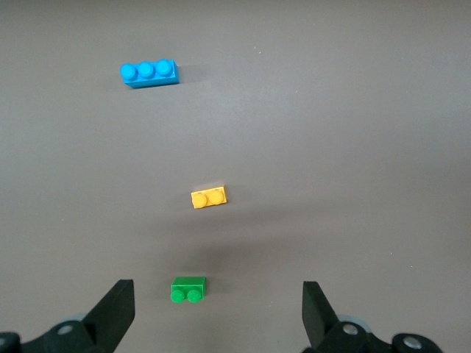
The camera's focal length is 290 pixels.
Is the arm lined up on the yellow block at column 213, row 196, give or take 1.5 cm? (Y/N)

N

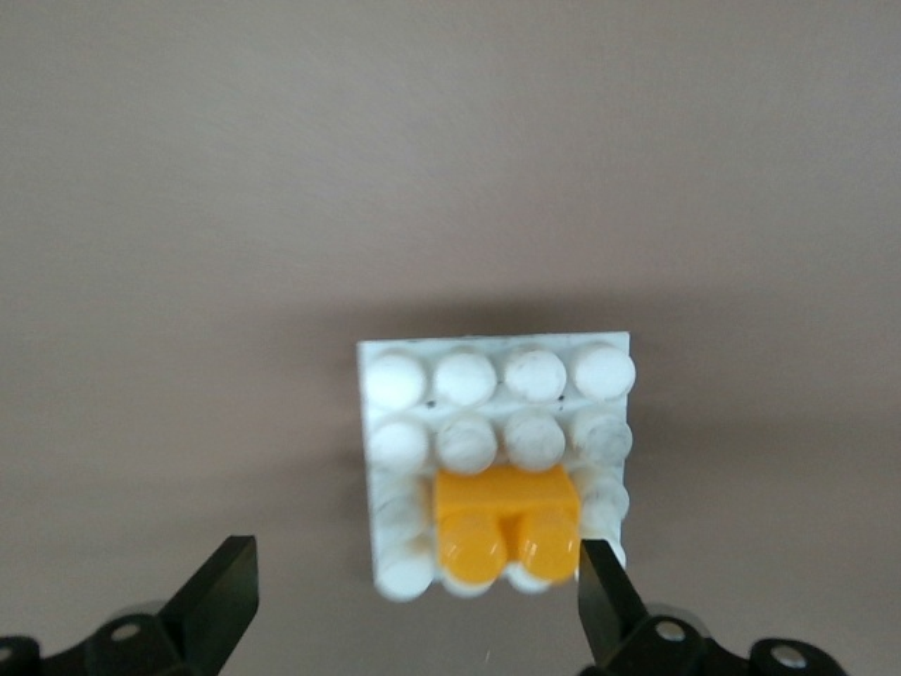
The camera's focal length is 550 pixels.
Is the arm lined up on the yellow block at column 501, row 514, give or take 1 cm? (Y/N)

N

